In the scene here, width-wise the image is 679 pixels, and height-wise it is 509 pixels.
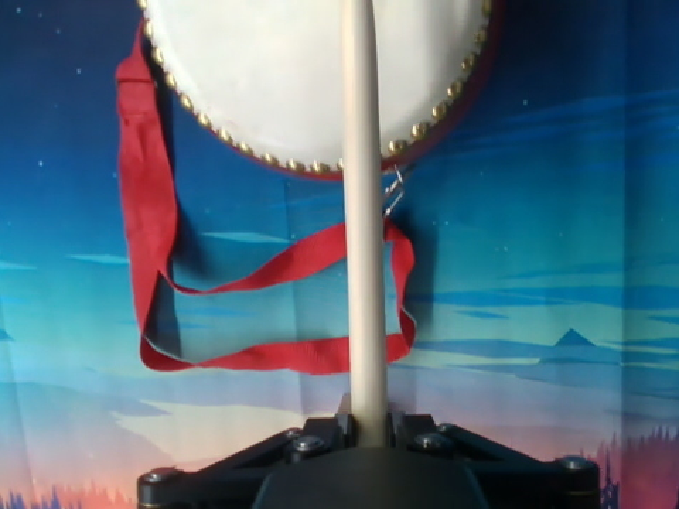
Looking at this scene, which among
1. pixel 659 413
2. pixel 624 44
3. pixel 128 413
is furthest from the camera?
pixel 128 413

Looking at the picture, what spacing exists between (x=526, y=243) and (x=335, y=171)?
6.26 inches

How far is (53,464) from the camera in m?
0.50

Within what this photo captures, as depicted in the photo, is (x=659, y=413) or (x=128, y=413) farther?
(x=128, y=413)

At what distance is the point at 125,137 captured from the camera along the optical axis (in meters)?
0.42

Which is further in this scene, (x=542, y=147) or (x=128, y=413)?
(x=128, y=413)

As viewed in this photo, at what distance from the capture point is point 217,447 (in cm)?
47.3

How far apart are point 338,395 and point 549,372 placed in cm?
14.6

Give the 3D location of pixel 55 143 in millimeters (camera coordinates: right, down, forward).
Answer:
(-186, -73, 436)

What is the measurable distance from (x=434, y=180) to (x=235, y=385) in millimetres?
201

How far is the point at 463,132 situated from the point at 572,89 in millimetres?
70

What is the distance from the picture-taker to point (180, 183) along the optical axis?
431mm

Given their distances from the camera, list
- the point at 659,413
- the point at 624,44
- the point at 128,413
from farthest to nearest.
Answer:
the point at 128,413
the point at 659,413
the point at 624,44

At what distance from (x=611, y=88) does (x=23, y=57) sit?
0.37 meters

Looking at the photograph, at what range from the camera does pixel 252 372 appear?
455 mm

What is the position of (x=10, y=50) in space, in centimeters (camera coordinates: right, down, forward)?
(-21.1, -13.1, 42.6)

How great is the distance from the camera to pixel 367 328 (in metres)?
0.16

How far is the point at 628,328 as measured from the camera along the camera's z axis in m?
0.41

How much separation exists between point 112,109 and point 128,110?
0.047 ft

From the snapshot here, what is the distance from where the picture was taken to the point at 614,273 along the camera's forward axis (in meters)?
0.40

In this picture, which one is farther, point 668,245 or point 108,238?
point 108,238

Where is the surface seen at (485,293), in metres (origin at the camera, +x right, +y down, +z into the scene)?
(0.097, 0.026, 0.418)

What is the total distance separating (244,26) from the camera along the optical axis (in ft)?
0.96
